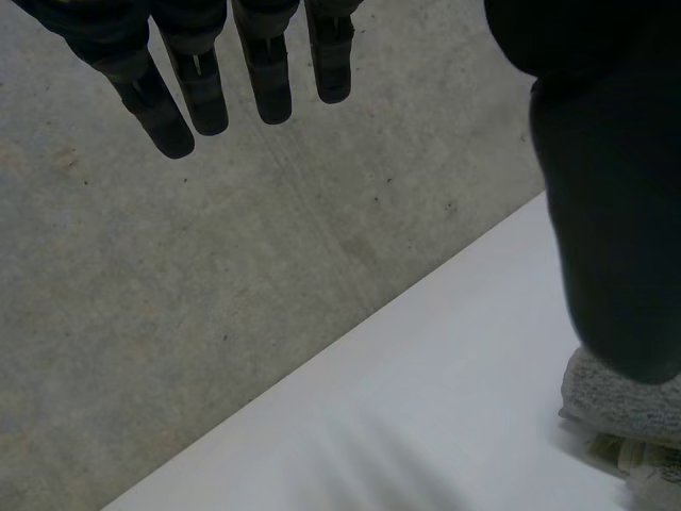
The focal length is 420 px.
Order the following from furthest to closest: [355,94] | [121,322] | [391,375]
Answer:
[355,94] > [121,322] > [391,375]

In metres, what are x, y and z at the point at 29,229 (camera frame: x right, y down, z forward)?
(-0.393, -0.037, 0.521)

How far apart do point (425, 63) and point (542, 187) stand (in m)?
0.31

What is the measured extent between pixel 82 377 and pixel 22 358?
72 millimetres

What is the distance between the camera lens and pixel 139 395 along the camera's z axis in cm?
56.4

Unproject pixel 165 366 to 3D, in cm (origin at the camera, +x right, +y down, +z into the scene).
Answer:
(-24.3, 14.9, 57.4)

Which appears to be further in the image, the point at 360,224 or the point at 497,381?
the point at 360,224

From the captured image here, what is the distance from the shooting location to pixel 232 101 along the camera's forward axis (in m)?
0.59

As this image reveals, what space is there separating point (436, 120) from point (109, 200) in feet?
1.69

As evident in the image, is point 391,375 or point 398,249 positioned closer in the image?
point 391,375

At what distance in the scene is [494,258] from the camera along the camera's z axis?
0.60 meters

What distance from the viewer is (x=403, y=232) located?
0.69m

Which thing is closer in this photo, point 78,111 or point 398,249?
point 78,111

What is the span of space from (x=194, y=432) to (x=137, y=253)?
262 millimetres

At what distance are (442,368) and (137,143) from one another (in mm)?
480

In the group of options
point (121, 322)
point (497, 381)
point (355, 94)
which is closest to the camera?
point (497, 381)

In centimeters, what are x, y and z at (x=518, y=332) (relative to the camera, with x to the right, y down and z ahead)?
(17.2, 7.1, 40.3)

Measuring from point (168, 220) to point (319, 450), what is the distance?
1.185 ft

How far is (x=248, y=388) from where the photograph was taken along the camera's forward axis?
1.999ft

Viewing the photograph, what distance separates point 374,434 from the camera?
388mm

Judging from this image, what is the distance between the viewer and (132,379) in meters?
0.56

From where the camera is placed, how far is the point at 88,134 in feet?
1.77

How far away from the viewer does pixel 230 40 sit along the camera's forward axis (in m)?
0.59
